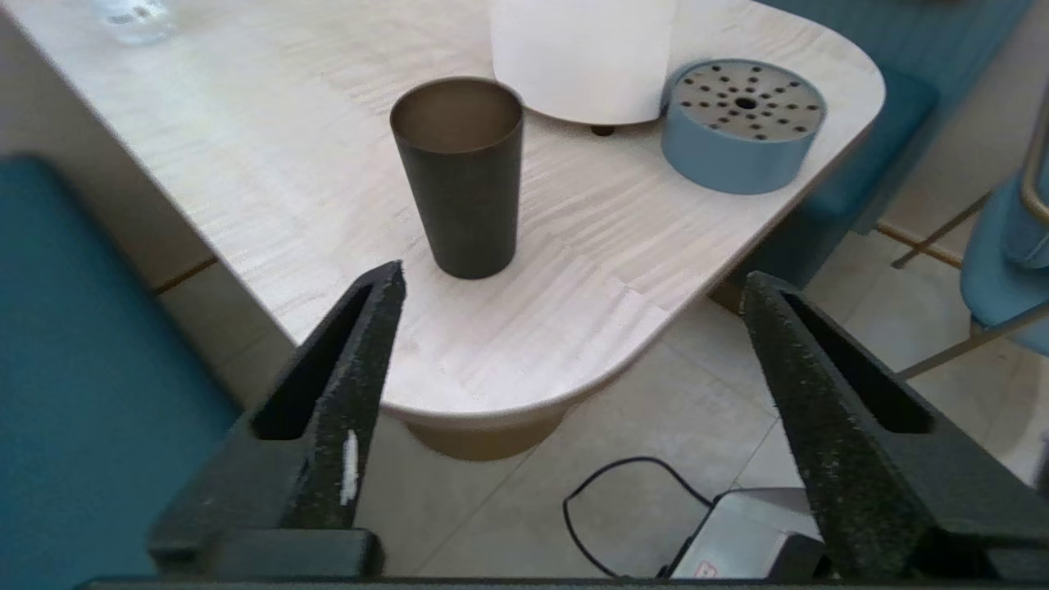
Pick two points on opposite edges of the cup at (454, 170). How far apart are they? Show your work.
Real span ≈ 14.0 cm
Endpoints: (450, 274), (458, 77)
Apparent span = sqrt((458 - 450)^2 + (274 - 77)^2) = 197 px
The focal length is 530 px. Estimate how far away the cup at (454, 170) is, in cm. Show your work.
Depth = focal length * real span / apparent span = 530 * 14.0 / 197 = 37.7 cm
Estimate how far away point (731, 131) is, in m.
0.417
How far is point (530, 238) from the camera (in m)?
0.446
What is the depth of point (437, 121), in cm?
35.7
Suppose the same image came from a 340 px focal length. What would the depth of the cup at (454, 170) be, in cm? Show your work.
Depth = focal length * real span / apparent span = 340 * 14.0 / 197 = 24.2 cm
